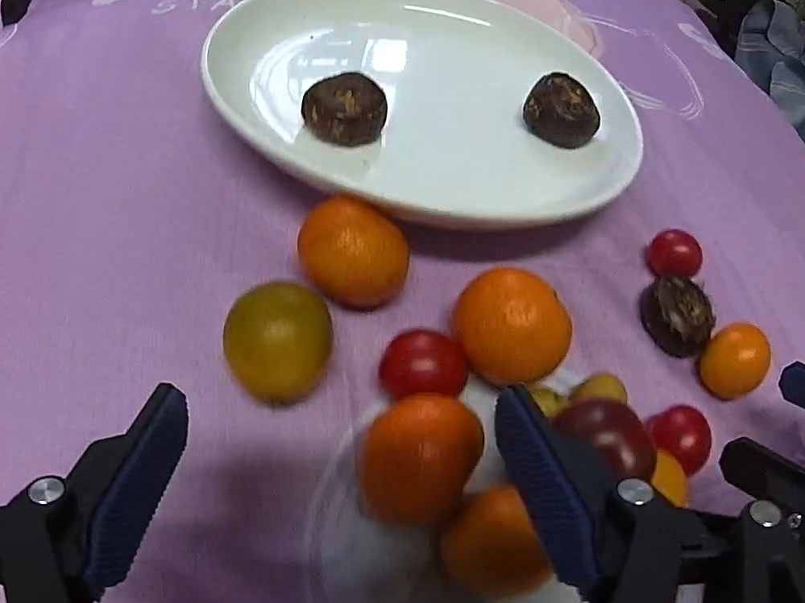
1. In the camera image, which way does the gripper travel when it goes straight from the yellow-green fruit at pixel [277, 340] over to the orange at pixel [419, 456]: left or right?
Right
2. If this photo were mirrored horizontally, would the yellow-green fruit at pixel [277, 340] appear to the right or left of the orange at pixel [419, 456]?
Right
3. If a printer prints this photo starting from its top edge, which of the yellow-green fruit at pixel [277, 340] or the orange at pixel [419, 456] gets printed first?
The yellow-green fruit
